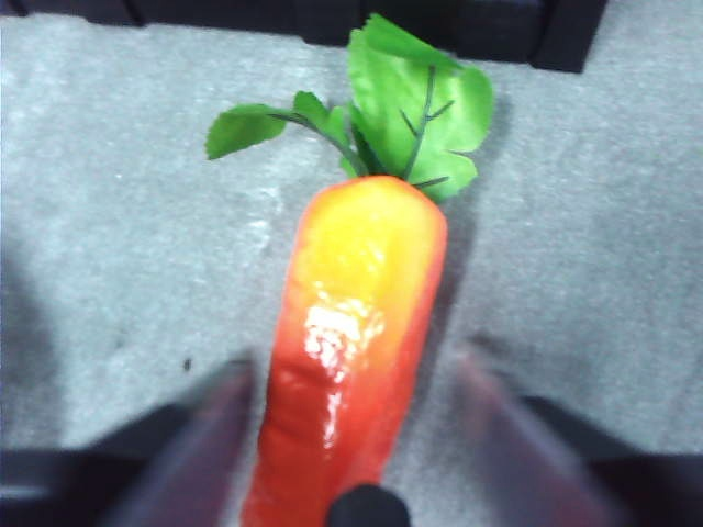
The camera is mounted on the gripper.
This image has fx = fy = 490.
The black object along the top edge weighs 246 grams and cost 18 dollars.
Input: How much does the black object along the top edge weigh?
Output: It weighs 246 grams.
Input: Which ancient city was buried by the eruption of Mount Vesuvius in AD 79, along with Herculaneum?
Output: Pompeii
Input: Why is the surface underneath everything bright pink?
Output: The surface isn't pink; it's a speckled grey.
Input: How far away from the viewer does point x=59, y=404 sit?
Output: 15.2 centimeters, roughly.
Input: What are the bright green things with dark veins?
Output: They are artificial leaves.
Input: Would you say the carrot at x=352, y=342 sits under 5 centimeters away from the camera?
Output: No.
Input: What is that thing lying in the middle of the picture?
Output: It's a shiny toy carrot.
